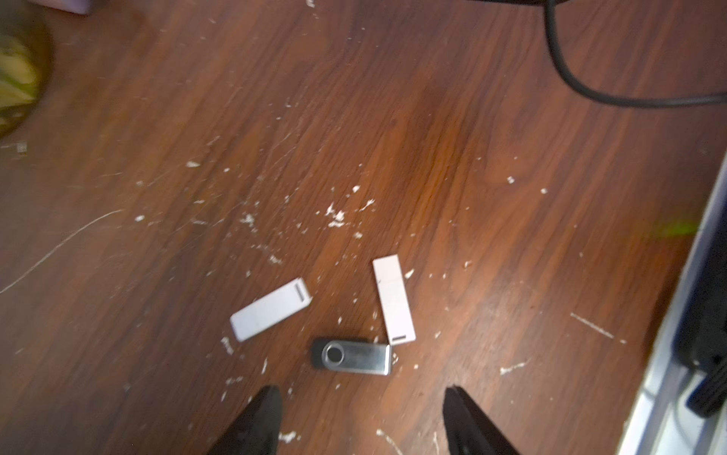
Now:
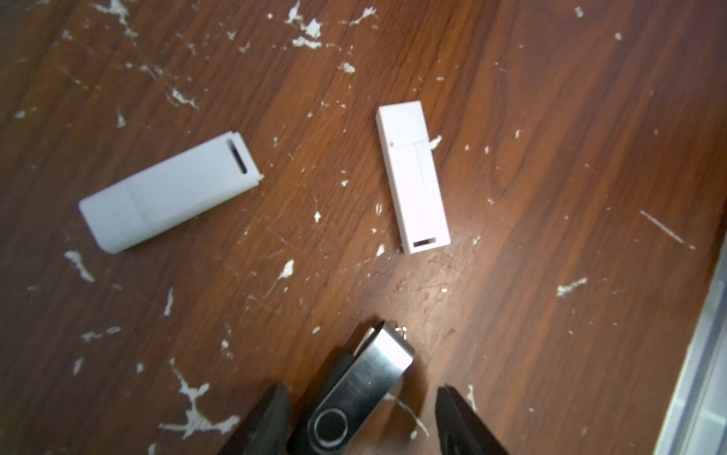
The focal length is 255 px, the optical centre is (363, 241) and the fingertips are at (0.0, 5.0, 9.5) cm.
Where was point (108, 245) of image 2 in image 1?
[239, 337]
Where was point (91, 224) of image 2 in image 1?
[234, 326]
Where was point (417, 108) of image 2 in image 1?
[395, 259]
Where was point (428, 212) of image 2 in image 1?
[401, 320]
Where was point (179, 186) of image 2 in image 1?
[272, 308]
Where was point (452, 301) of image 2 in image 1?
[421, 374]
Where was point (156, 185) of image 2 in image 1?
[262, 308]
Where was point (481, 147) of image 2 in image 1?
[441, 274]
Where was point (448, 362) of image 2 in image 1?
[419, 414]
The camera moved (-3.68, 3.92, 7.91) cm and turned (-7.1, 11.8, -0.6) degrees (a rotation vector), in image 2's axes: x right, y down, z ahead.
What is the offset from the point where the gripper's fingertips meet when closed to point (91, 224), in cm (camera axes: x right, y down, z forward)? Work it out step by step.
In image 1: (234, 326)
Lens distortion: small, but non-square pixels can throw off triangulation
Estimated depth ≈ 8.1 cm
Right of the camera = (x - centre x) * depth / focal length = (91 - 363) * 8.1 / 255 = -8.6 cm
Down from the camera = (y - centre y) * depth / focal length = (224 - 241) * 8.1 / 255 = -0.5 cm
Offset = (right, down, depth) - fingertips = (-8.6, -0.5, 8.1) - (0.0, 5.0, 9.5) = (-8.6, -5.5, -1.4) cm
Is that point where the fingertips would close? no
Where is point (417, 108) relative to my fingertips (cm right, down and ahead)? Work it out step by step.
In image 1: (395, 259)
Lens distortion: small, but non-square pixels can throw off triangulation
Estimated depth ≈ 10.4 cm
Right of the camera ≈ 2.2 cm
Down from the camera ≈ -5.1 cm
Offset = (right, down, depth) - fingertips = (2.2, -5.1, 10.4) - (0.0, 5.0, 9.5) = (2.2, -10.1, 0.9) cm
Is that point where the fingertips would close? no
